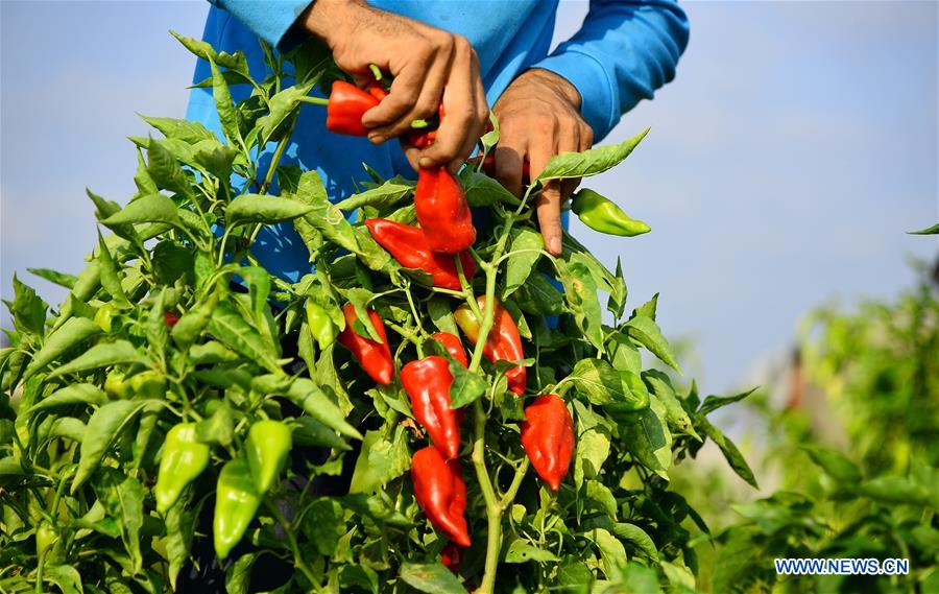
hmm, the red chili pepper seen at (419, 253) or the green chili pepper seen at (234, 505), which one is actually larger
a: the green chili pepper b: the red chili pepper

b: the red chili pepper

which is nearer, the red chili pepper seen at (419, 253) or the green chili pepper seen at (234, 505)
a: the red chili pepper b: the green chili pepper

b: the green chili pepper

